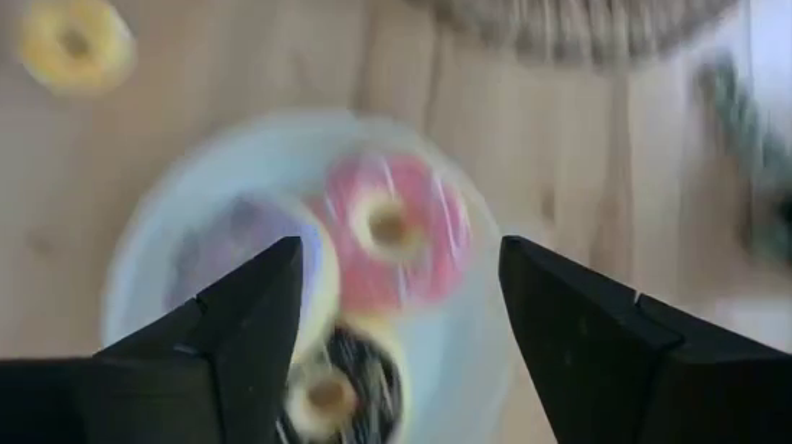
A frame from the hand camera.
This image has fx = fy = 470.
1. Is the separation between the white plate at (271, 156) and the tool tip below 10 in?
yes
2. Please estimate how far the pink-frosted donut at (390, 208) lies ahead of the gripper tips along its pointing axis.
4 in
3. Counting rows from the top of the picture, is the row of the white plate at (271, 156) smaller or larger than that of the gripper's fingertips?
smaller
